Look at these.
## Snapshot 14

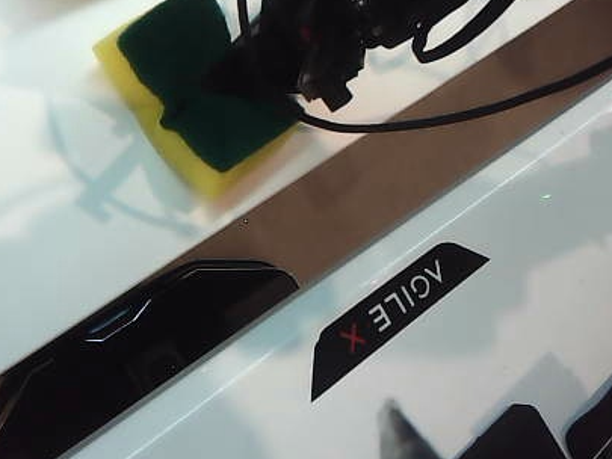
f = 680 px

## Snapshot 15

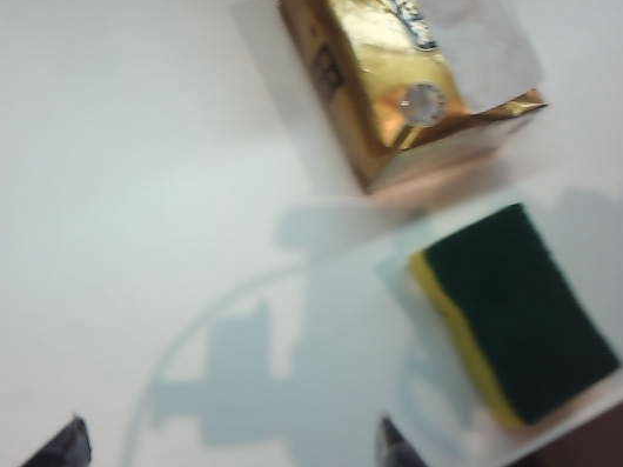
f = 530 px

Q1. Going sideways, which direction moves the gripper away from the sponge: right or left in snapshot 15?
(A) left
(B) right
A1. A

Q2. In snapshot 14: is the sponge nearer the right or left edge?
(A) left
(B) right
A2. A

